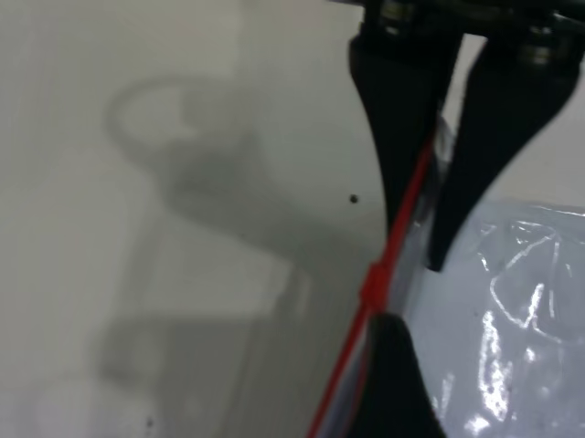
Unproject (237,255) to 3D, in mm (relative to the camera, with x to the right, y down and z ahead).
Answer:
(-30, 15, 274)

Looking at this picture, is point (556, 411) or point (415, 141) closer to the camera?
point (415, 141)

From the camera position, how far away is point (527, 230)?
0.299 meters

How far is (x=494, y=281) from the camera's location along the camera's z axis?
0.949ft

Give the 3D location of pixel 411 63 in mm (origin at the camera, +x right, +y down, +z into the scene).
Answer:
(30, -43, 148)

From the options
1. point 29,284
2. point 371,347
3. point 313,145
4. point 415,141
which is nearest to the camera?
point 371,347

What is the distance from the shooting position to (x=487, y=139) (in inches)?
5.88

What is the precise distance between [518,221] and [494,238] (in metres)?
0.018

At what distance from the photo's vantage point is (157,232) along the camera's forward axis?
10.65 inches

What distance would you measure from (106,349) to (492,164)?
0.615 ft

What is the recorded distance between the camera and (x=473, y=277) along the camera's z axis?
288 millimetres

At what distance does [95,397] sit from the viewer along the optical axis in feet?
0.821

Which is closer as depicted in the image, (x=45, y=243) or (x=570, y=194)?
(x=45, y=243)

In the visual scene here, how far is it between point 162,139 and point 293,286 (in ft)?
0.324

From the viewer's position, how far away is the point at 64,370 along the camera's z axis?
0.822 ft

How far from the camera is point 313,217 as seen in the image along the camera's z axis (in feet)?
0.936

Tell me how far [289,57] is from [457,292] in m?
0.152
